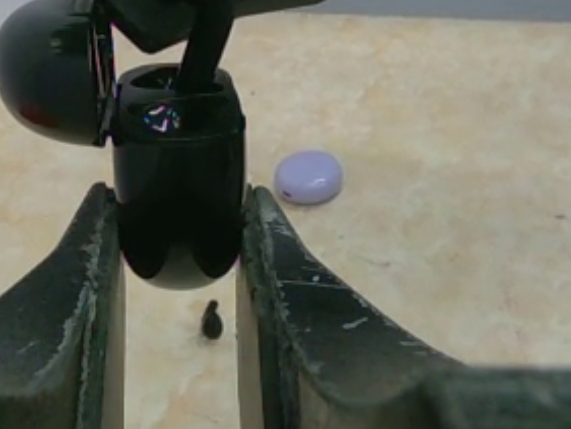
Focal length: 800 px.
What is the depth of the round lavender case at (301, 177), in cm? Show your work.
Actual span: about 4.8 cm
Edge pixels: (275, 177), (342, 177)
Span in the image = 342 - 275 = 67 px
Depth = focal length * actual span / span in the image = 800 * 4.8 / 67 = 57.3 cm
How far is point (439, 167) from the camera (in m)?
0.580
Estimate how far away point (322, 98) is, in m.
0.696
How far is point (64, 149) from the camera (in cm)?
70.8
